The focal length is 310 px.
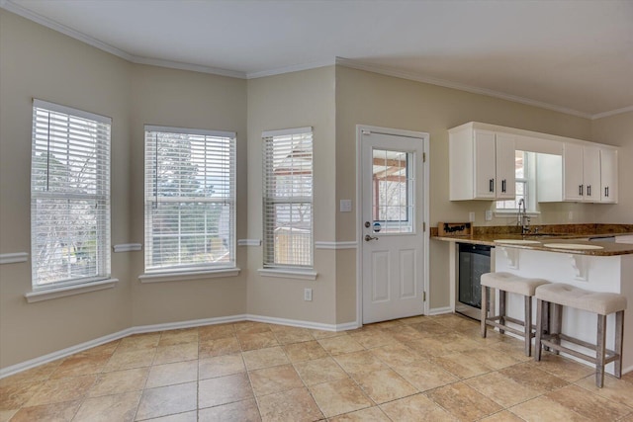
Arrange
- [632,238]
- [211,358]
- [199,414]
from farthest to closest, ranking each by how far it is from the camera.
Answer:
1. [632,238]
2. [211,358]
3. [199,414]

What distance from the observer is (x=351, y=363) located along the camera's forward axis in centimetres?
246

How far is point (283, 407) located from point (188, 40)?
3.01 m

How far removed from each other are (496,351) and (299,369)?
5.56 feet

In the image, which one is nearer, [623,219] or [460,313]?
[460,313]

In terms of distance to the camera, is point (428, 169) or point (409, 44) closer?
point (409, 44)

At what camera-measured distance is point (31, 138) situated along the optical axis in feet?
7.93

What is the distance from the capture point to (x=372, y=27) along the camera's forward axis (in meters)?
2.59

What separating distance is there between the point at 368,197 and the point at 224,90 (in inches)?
76.1

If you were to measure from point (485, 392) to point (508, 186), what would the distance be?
2.45m

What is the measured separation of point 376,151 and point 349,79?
2.58 ft

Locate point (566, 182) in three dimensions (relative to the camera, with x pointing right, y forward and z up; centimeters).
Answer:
(330, 411, 38)

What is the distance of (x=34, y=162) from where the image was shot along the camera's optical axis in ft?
8.01

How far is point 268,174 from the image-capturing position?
11.1 feet

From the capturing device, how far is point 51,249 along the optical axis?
2545 millimetres

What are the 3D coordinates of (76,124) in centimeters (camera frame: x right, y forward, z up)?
(-207, 269, 75)

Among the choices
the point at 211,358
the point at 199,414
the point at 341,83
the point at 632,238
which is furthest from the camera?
the point at 632,238

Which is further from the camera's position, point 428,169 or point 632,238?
point 632,238

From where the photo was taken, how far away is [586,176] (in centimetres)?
429

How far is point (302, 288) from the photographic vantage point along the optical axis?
3.25 metres

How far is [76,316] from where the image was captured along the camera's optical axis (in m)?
2.68

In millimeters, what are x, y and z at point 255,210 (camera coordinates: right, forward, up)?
(-665, 3404, 11)

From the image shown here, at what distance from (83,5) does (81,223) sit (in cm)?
172
